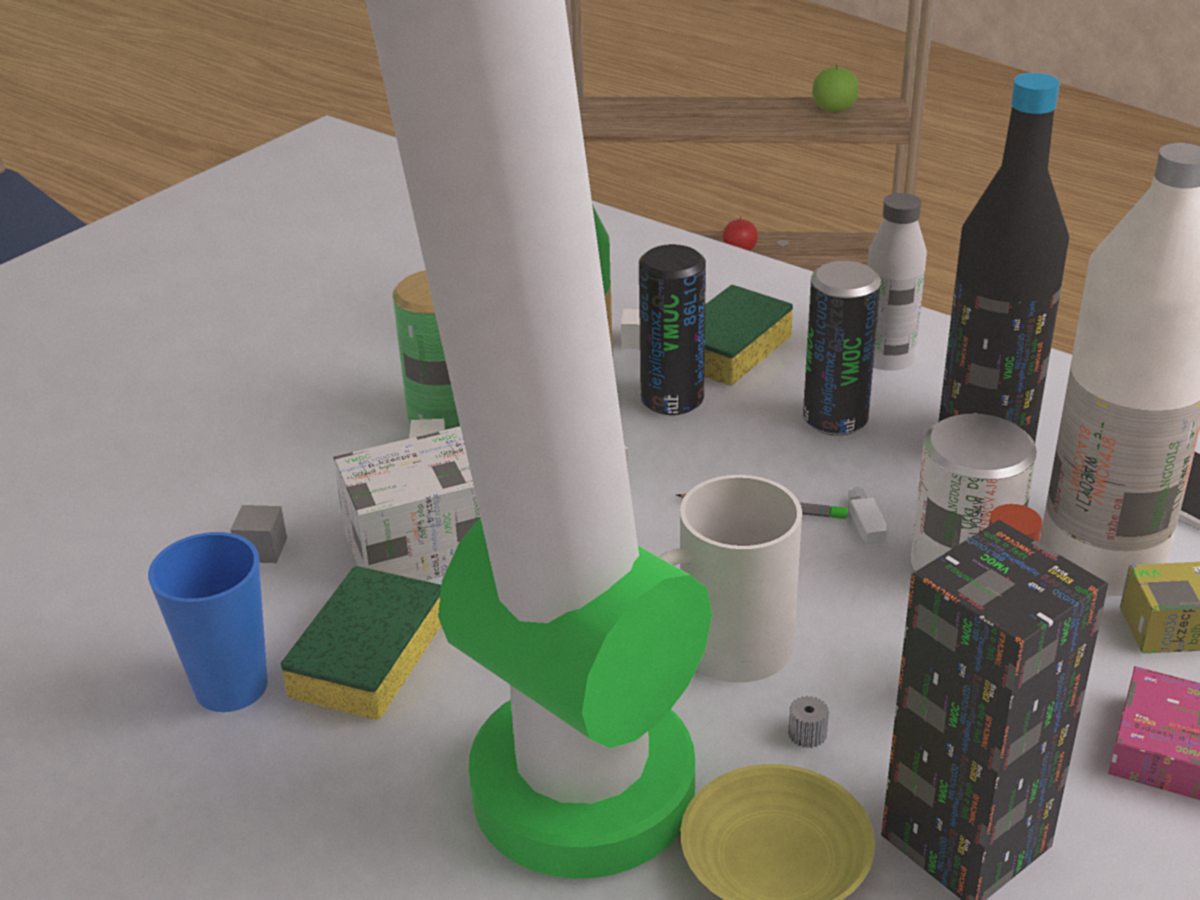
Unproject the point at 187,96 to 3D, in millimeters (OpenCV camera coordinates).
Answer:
(-1144, -980, 4254)

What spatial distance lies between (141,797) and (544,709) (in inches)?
10.90

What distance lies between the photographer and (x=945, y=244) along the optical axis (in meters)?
3.426

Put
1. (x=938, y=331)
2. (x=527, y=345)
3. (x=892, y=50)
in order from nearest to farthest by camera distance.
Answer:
(x=527, y=345) < (x=938, y=331) < (x=892, y=50)

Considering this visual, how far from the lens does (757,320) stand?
1.315m

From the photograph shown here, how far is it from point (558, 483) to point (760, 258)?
78.9 centimetres

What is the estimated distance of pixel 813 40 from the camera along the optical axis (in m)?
4.468

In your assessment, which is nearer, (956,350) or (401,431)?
(956,350)

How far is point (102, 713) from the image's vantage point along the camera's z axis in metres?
0.998

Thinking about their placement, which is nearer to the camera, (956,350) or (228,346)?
(956,350)

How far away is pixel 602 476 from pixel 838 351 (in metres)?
0.479

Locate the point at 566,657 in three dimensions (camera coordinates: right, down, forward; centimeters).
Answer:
(-1.7, 10.6, 78.5)

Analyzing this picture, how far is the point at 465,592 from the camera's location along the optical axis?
2.719ft

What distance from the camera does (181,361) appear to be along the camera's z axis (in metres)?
1.351

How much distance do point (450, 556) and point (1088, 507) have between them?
441 millimetres

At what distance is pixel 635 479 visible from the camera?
3.904ft

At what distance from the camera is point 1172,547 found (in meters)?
1.105
